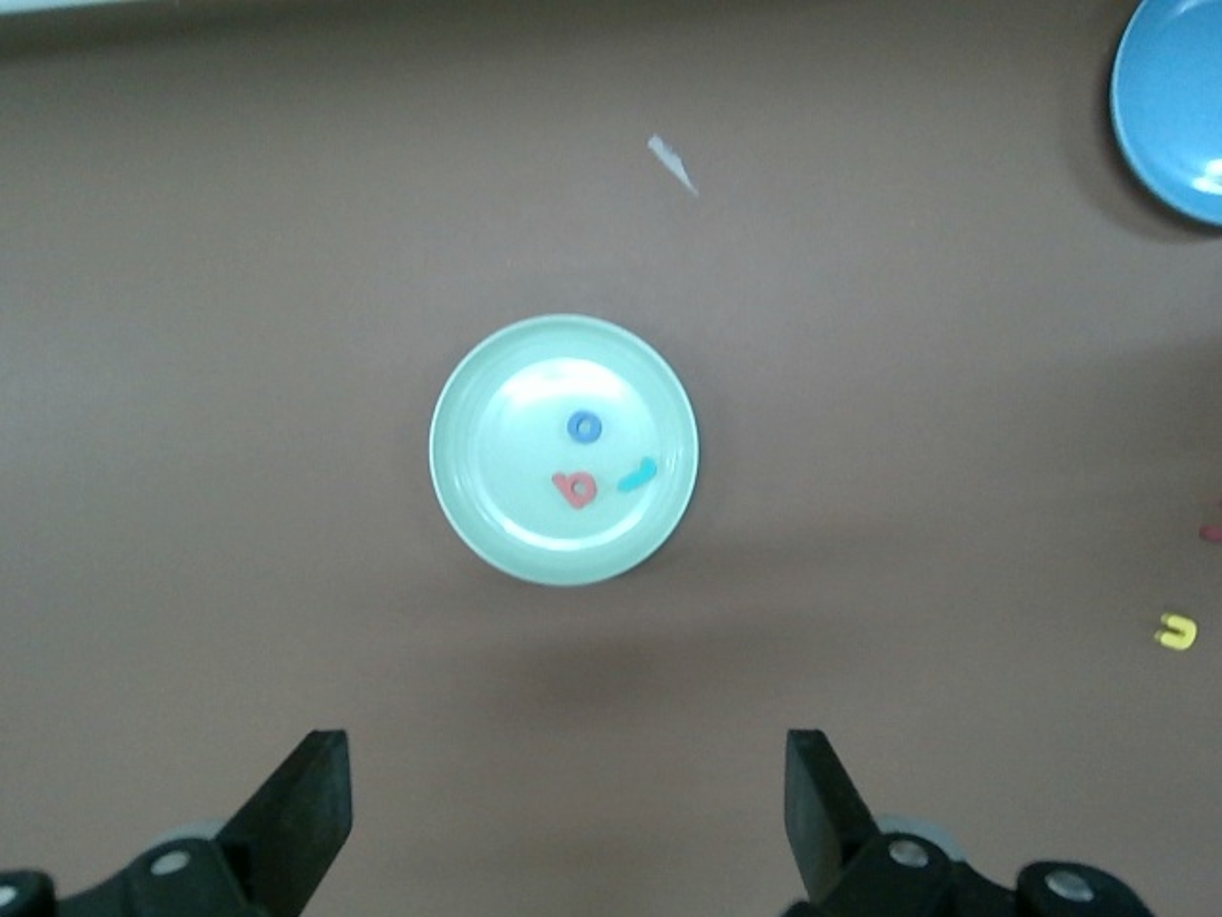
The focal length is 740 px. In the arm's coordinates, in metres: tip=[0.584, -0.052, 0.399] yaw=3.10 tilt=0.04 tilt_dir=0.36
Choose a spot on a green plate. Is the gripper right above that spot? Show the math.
Green plate: at (562, 438)
Spot straight below the gripper: (622, 494)
Gap right in the image ≈ -0.046 m
Gap up in the image ≈ 0.043 m
Image right, in the arm's axes = (cos(yaw), sin(yaw)) = (cos(3.10), sin(3.10)) = (-0.999, 0.042)
Image up, in the arm's axes = (-sin(yaw), cos(yaw)) = (-0.042, -0.999)
Move = gap right × image right + gap up × image up = -0.046 × (-0.999, 0.042) + 0.043 × (-0.042, -0.999) = (0.044, -0.045) m
Target = tip + move = (0.584, -0.052) + (0.044, -0.045) = (0.628, -0.097) m
Length of the move = √(0.044² + (-0.045)²) = 0.063 m
Lined up (within 0.02 m)? 0.063 ≥ 0.02, so no
